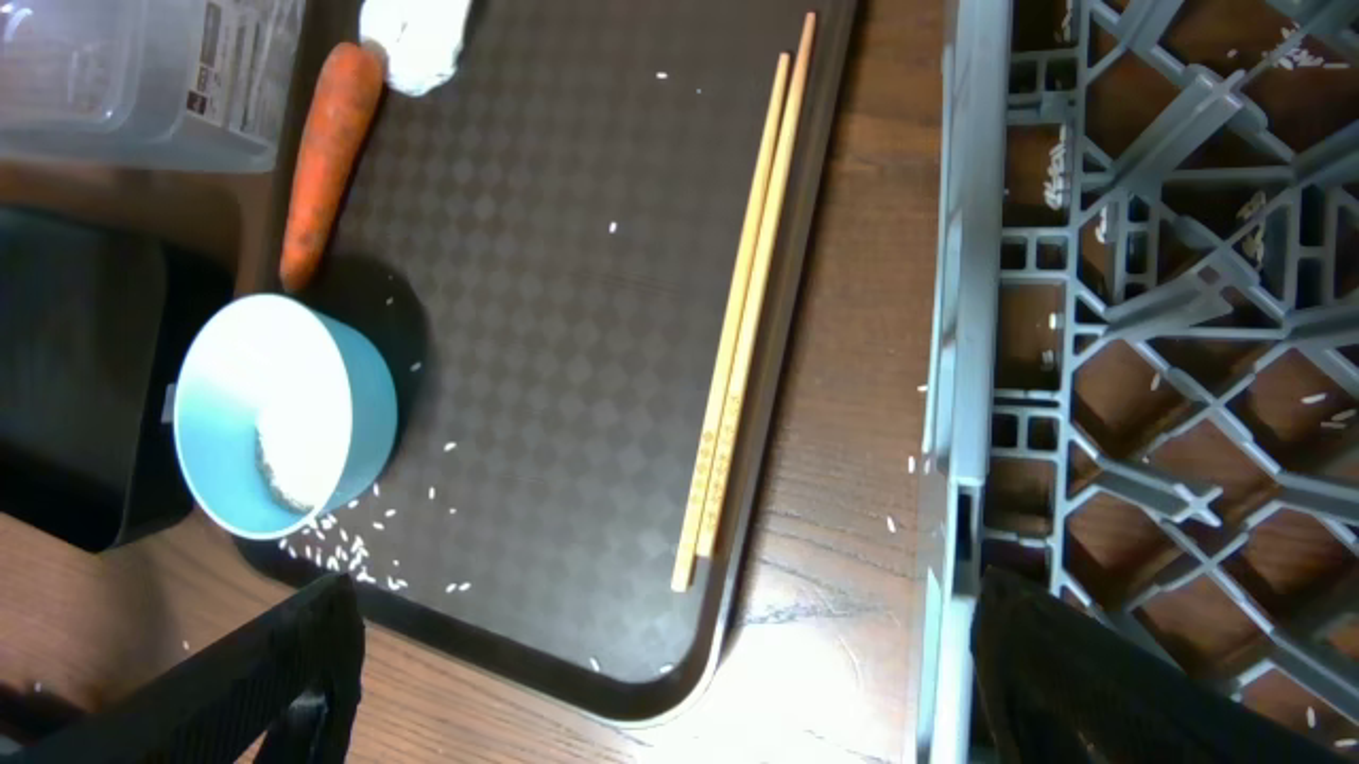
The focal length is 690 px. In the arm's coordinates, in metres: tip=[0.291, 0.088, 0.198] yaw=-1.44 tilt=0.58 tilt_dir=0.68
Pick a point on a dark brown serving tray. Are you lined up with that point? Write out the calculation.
Dark brown serving tray: pixel (531, 257)
Going straight down, the gripper lands at: (837, 489)
Offset right in the image ≈ -0.145 m
Offset up in the image ≈ 0.108 m
Image right, in the arm's axes = (cos(yaw), sin(yaw)) = (cos(-1.44), sin(-1.44)) = (0.130, -0.991)
Image up, in the arm's axes = (-sin(yaw), cos(yaw)) = (0.991, 0.130)
Move = offset right × image right + offset up × image up = -0.145 × (0.130, -0.991) + 0.108 × (0.991, 0.130) = (0.088, 0.158) m
New position = tip + move = (0.291, 0.088) + (0.088, 0.158) = (0.379, 0.246) m
Length of the move = √(0.088² + 0.158²) = 0.181 m
Lined up (within 0.02 m)? 0.181 ≥ 0.02, so no
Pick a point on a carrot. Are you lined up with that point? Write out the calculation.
Carrot: pixel (347, 96)
Going straight down, the gripper lands at: (837, 489)
Offset right in the image ≈ -0.243 m
Offset up in the image ≈ 0.195 m
Image right, in the arm's axes = (cos(yaw), sin(yaw)) = (cos(-1.44), sin(-1.44)) = (0.130, -0.991)
Image up, in the arm's axes = (-sin(yaw), cos(yaw)) = (0.991, 0.130)
Move = offset right × image right + offset up × image up = -0.243 × (0.130, -0.991) + 0.195 × (0.991, 0.130) = (0.162, 0.266) m
New position = tip + move = (0.291, 0.088) + (0.162, 0.266) = (0.453, 0.354) m
Length of the move = √(0.162² + 0.266²) = 0.311 m
Lined up (within 0.02 m)? 0.311 ≥ 0.02, so no
